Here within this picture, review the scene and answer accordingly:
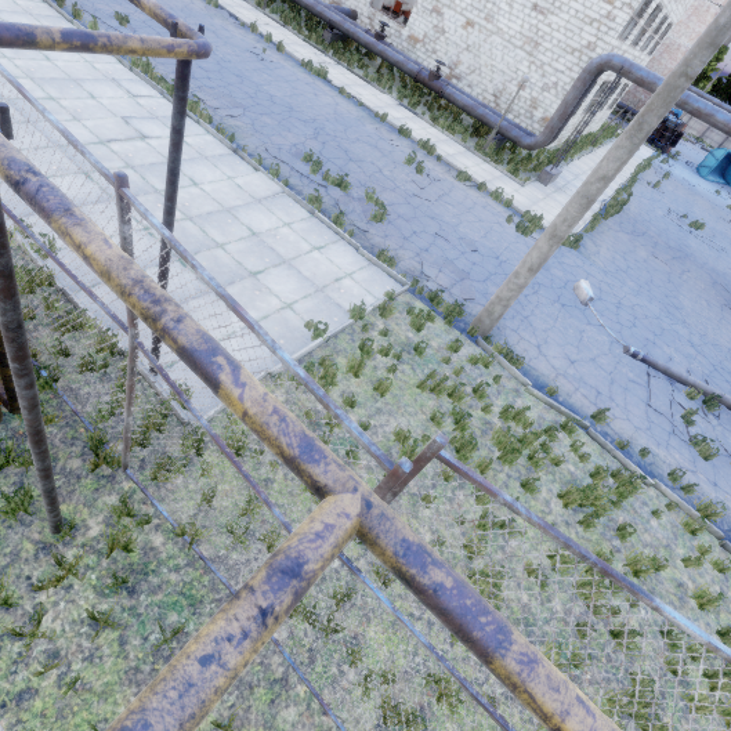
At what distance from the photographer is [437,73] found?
20713 millimetres

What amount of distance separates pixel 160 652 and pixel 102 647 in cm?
54

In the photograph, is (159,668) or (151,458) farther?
(151,458)

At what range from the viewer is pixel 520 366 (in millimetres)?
10069

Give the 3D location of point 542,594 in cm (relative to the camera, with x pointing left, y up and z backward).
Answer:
(-254, -329, -670)

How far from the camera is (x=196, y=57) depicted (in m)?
3.20

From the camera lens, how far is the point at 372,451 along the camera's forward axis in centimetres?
216

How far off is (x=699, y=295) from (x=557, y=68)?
43.2 feet

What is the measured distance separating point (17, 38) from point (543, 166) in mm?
23203

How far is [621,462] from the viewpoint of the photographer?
30.5ft

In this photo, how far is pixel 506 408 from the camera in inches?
343

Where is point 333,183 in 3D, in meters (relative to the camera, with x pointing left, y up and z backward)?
(0.93, 5.27, -12.37)

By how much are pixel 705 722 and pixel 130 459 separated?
8343 millimetres

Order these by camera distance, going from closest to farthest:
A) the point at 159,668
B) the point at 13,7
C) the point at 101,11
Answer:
the point at 159,668 < the point at 13,7 < the point at 101,11

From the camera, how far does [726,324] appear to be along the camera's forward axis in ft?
56.5

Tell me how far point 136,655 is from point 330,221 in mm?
9419

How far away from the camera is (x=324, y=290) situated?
9220 millimetres

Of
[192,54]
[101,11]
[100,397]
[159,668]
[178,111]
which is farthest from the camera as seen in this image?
[101,11]

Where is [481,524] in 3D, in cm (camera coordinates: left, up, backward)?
(-173, -235, -685)

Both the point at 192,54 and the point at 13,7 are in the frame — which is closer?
the point at 192,54

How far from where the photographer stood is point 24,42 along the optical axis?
2346mm

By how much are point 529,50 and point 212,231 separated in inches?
863

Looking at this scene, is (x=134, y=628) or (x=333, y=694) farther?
(x=333, y=694)
